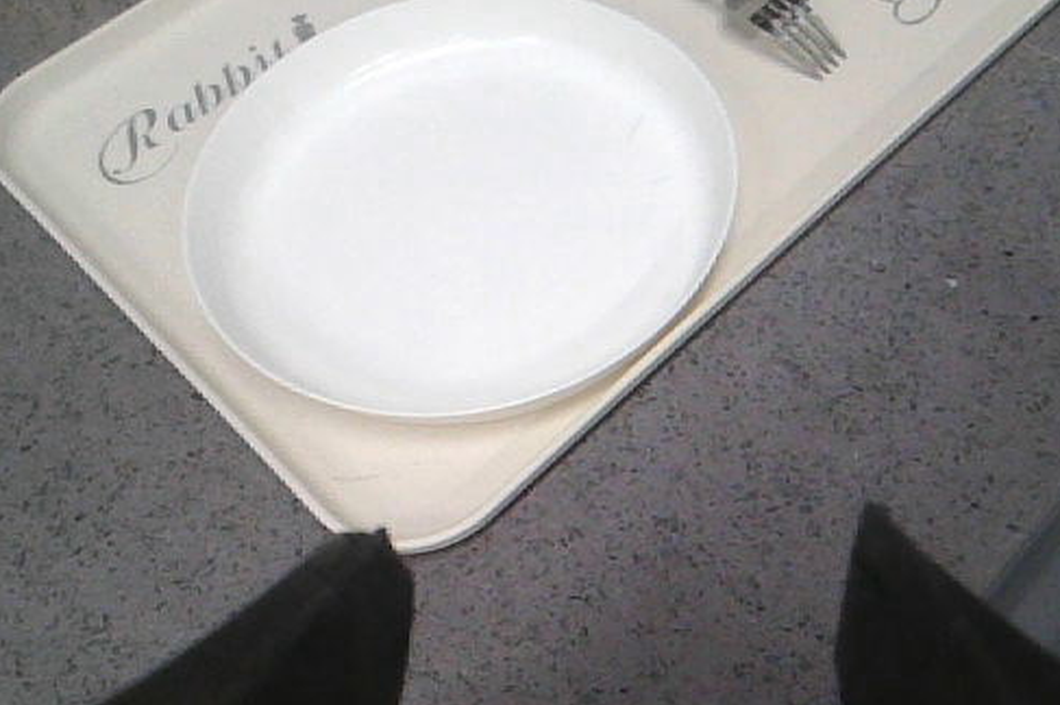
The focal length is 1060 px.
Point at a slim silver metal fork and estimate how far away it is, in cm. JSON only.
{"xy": [775, 5], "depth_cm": 40.1}
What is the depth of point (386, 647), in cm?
11.1
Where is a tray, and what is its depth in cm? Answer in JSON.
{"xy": [92, 135], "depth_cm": 40.6}
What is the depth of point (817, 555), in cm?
29.9
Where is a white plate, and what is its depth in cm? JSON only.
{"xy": [464, 201], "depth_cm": 37.2}
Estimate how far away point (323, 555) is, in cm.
10.5
